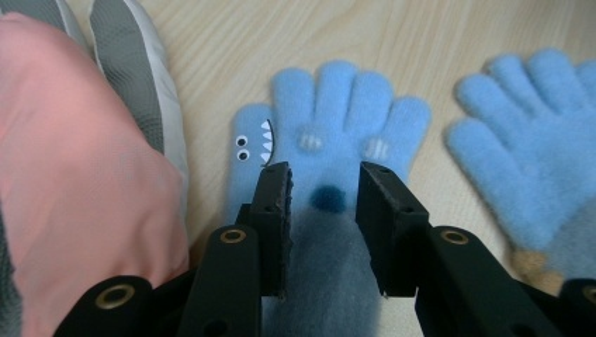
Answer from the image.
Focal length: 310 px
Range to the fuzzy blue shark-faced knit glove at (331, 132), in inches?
Roughly 5.3 inches from the viewpoint.

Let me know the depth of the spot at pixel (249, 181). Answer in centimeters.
The depth is 12.6 centimeters.

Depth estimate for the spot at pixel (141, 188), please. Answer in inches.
Its depth is about 3.4 inches.

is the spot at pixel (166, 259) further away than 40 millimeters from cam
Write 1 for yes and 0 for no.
1

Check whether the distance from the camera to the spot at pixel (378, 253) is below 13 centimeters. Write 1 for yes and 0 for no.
1

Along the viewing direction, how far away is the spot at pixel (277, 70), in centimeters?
About 15.5 centimeters from the camera.

